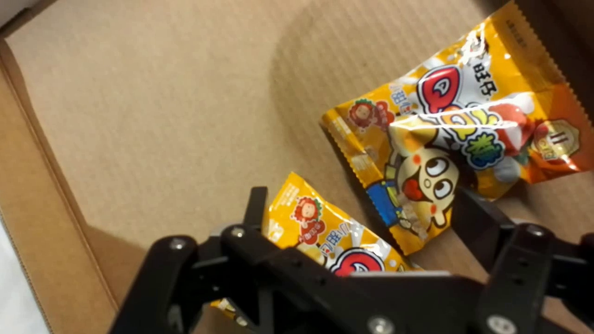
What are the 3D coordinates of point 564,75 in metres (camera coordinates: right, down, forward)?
(0.142, -0.050, 0.183)

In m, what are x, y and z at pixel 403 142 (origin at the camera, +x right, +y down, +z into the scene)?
(0.056, -0.013, 0.182)

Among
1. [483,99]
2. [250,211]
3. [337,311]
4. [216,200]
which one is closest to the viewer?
[337,311]

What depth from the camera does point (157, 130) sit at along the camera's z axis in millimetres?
225

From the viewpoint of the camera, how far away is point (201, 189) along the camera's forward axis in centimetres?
21.7

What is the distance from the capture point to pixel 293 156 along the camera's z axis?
0.681 feet

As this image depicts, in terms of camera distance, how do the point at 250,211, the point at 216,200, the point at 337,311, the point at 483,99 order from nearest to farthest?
the point at 337,311 → the point at 250,211 → the point at 483,99 → the point at 216,200

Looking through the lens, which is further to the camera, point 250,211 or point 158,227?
point 158,227

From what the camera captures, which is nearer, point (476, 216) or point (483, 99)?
point (476, 216)

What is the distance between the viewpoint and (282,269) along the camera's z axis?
0.089 m

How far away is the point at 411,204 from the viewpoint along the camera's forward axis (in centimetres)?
18.3

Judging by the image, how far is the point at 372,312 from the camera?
0.072 m

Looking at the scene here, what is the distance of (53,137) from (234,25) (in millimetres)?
149

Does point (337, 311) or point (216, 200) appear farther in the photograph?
point (216, 200)

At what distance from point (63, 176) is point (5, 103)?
0.067 m

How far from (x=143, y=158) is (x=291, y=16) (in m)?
0.133

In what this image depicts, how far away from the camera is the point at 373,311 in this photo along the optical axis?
0.072 m

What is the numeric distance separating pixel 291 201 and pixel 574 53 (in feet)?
0.568

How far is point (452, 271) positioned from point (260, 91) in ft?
0.504

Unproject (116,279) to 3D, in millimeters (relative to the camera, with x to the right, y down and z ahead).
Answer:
(-120, 73, 223)

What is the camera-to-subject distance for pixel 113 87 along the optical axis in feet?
0.761

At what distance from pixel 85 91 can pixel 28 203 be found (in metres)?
0.082

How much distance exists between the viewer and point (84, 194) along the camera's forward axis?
9.10 inches
